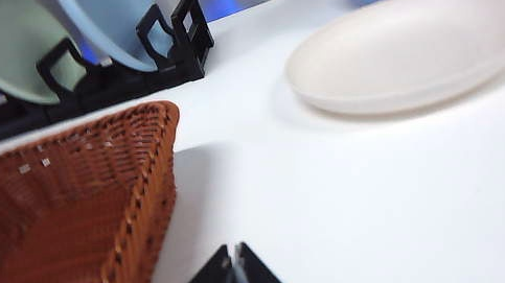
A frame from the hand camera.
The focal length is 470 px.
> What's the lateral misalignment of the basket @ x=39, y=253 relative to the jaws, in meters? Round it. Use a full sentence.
The lateral move that lines the hand up with the basket @ x=39, y=253 is 0.15m to the left.
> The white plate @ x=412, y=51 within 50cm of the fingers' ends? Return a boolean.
true
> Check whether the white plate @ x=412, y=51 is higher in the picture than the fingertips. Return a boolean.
True.
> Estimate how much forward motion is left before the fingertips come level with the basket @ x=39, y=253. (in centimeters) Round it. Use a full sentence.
The axial distance from the jaws to the basket @ x=39, y=253 is 21cm.
